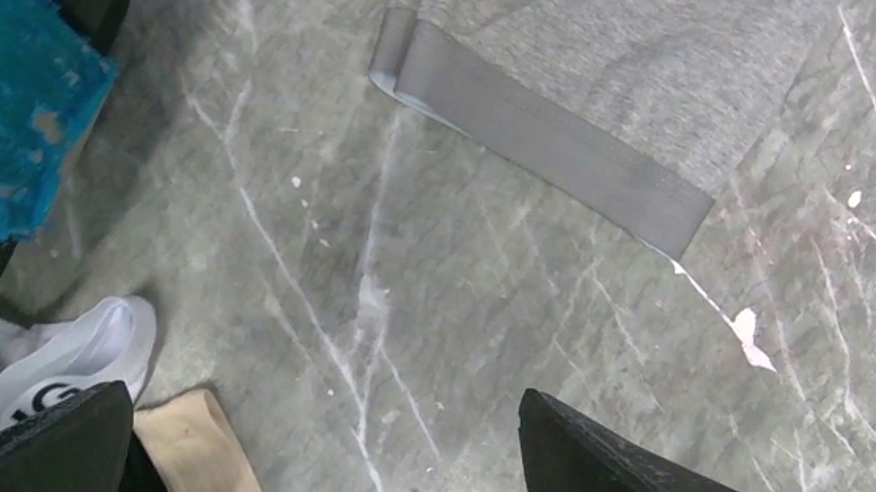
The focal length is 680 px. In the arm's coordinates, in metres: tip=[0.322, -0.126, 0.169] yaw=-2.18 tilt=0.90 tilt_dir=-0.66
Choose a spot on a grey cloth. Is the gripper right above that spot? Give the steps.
Grey cloth: pixel (609, 60)
Spot straight below the gripper: (319, 364)
Gap right in the picture ≈ 0.131 m
Gap up in the picture ≈ 0.140 m
Picture right, in the arm's axes = (cos(yaw), sin(yaw)) = (cos(-2.18), sin(-2.18)) = (-0.572, -0.820)
Picture up, in the arm's axes = (-sin(yaw), cos(yaw)) = (0.820, -0.572)
Move = gap right × picture right + gap up × picture up = 0.131 × (-0.572, -0.820) + 0.140 × (0.820, -0.572) = (0.040, -0.188) m
Goal = tip + move = (0.322, -0.126) + (0.040, -0.188) = (0.362, -0.314) m
Length of the move = √(0.040² + (-0.188)²) = 0.192 m
Lined up (within 0.02 m)? 0.192 ≥ 0.02, so no
